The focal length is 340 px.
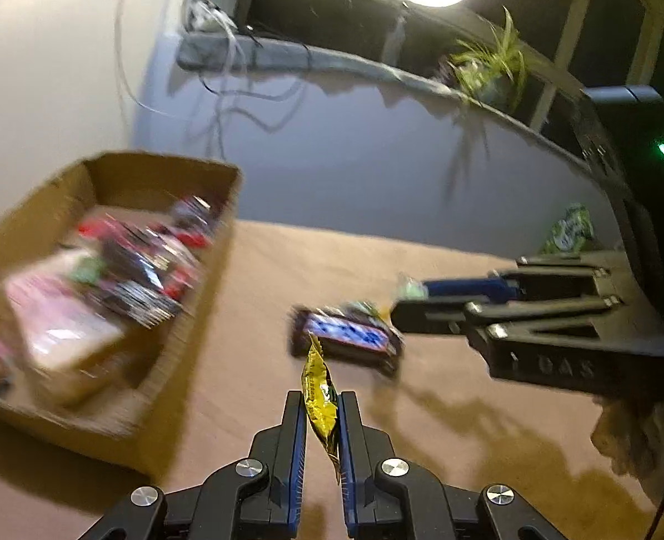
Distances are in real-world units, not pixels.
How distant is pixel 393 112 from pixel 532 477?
670 mm

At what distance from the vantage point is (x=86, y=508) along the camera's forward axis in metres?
0.13

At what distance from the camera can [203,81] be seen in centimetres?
55.1

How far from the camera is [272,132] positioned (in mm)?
651

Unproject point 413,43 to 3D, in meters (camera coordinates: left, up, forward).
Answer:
(-0.200, 0.565, 0.698)

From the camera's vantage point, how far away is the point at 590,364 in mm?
97

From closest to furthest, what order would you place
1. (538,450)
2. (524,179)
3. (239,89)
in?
(538,450)
(239,89)
(524,179)

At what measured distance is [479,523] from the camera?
0.06 metres

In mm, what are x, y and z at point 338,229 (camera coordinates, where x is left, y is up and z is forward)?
(-15, 98, 833)

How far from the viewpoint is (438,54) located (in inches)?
28.12

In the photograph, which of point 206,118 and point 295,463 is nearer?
point 295,463

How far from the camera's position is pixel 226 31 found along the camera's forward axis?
1.631 ft

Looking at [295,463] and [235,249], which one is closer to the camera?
[295,463]

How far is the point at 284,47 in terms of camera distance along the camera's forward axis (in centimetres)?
53.5

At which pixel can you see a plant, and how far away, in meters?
[488, 63], 0.642 meters

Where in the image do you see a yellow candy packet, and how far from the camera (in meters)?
(318, 396), 0.118 meters

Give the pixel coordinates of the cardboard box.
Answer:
(49,300)

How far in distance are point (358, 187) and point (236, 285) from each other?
0.52m

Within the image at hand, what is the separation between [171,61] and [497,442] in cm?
74.6

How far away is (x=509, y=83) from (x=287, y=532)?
0.88 meters
